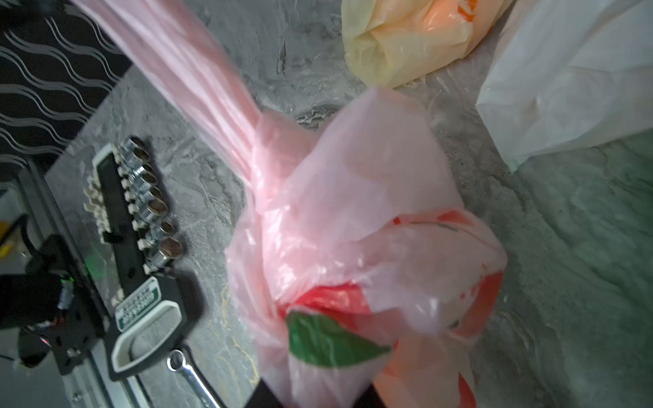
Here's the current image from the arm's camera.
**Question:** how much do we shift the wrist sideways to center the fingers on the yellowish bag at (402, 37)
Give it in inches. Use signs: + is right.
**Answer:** 3.4

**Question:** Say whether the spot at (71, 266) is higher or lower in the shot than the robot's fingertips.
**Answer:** Higher.

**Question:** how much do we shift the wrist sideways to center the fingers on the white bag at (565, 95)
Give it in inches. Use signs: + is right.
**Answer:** 6.9

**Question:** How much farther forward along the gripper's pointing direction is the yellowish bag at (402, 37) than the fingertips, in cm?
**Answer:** 21.9

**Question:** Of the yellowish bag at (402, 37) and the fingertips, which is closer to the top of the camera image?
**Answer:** The yellowish bag at (402, 37).

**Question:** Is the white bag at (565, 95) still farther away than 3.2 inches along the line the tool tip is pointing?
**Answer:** Yes.

